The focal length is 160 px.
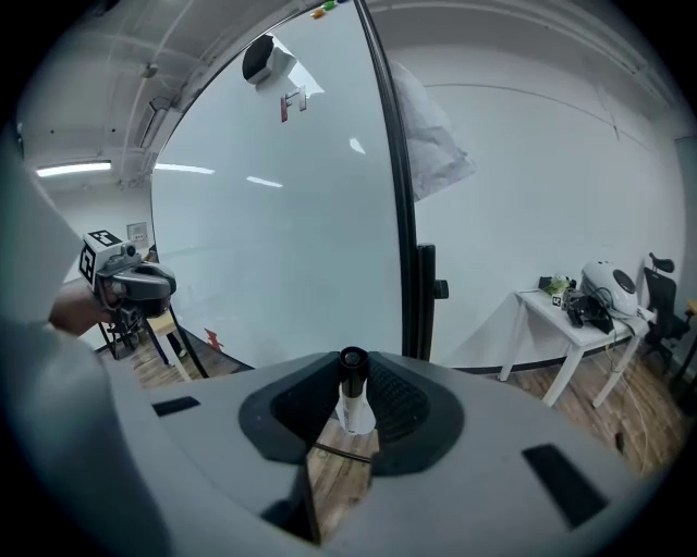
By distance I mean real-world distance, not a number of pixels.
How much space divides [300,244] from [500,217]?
0.30 m

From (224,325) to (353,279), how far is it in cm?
44.1

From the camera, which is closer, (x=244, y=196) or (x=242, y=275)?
(x=244, y=196)

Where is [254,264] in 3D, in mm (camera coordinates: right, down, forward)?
(-187, -20, 290)

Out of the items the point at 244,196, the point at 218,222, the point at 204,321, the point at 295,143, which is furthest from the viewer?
the point at 204,321

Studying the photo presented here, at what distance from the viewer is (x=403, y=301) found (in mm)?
211

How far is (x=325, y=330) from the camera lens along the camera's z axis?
10.82 inches

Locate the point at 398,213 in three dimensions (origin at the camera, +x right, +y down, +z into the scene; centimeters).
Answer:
(5.6, -7.3, 18.5)

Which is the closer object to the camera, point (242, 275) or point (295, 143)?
point (295, 143)

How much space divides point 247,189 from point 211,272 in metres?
0.26

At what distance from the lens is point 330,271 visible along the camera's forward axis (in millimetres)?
240

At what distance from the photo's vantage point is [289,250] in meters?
0.25

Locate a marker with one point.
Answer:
(354, 393)

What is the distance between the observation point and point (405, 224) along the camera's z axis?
18.5cm

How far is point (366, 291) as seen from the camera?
0.23 meters

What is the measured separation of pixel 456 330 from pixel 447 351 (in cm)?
8.5

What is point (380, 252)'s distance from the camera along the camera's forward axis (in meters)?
0.21

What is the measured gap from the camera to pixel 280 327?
313 mm
